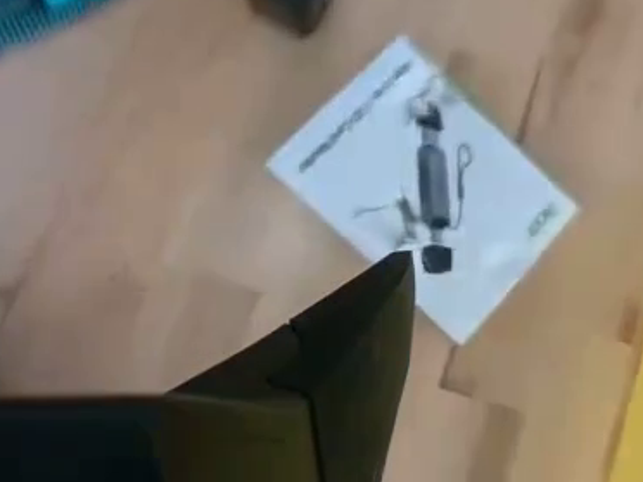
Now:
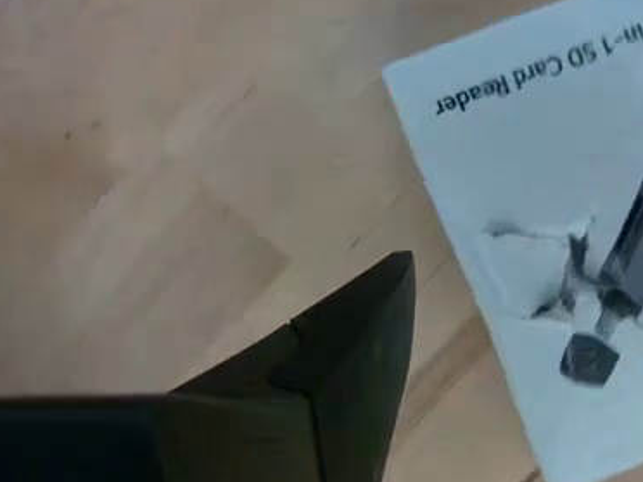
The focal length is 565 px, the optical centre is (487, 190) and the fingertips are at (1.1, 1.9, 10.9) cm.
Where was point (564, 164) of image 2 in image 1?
[376, 168]
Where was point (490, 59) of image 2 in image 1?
[316, 135]
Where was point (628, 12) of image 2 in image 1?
[370, 86]
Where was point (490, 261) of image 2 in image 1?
[361, 230]
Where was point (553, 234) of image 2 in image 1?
[387, 203]
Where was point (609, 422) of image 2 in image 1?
[463, 287]
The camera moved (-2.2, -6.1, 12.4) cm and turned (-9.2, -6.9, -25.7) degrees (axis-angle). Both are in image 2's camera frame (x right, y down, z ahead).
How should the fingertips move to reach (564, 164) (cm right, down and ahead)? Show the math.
Same point in image 1: (376, 168)
Lens distortion: small
Corrected for the turn = (376, 168) rotated by (9.2, 6.9, 25.7) degrees = (482, 48)
Parallax in y = 48 − 164 = -116 px
Pixels from centre = 48 − 190 = -142 px
Depth = (focal length × move down − pixels from centre × move ahead) ÷ parallax = (565 × (-6.1) − (-142) × 12.4) ÷ (-116) = (-3446.5 − (-1760.8)) ÷ (-116) = -1685.7 ÷ (-116) = 14.5 cm
Right of the camera = (x − centre x) × depth ÷ focal length = (564 − 487) × 14.5 ÷ 565 = 2.0 cm
Down from the camera = (y − centre y) × depth ÷ focal length = (164 − 190) × 14.5 ÷ 565 = -0.7 cm
Offset = (right, down, depth) − fingertips = (2.0, -0.7, 14.5) − (1.1, 1.9, 10.9) = (0.9, -2.6, 3.6) cm
Would the fingertips close on that exact spot? no
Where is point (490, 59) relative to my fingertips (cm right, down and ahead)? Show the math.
Same point in image 1: (316, 135)
Lens distortion: small
Corrected for the turn = (316, 135) rotated by (9.2, 6.9, 25.7) degrees = (442, -9)
Parallax in y = -9 − 59 = -68 px
Pixels from centre = -9 − 190 = -199 px
Depth = (focal length × move down − pixels from centre × move ahead) ÷ parallax = (565 × (-6.1) − (-199) × 12.4) ÷ (-68) = (-3446.5 − (-2467.6)) ÷ (-68) = -978.9 ÷ (-68) = 14.4 cm
Right of the camera = (x − centre x) × depth ÷ focal length = (490 − 487) × 14.4 ÷ 565 = 0.1 cm
Down from the camera = (y − centre y) × depth ÷ focal length = (59 − 190) × 14.4 ÷ 565 = -3.3 cm
Offset = (right, down, depth) − fingertips = (0.1, -3.3, 14.4) − (1.1, 1.9, 10.9) = (-1.0, -5.2, 3.5) cm
Would the fingertips close on that exact spot? no
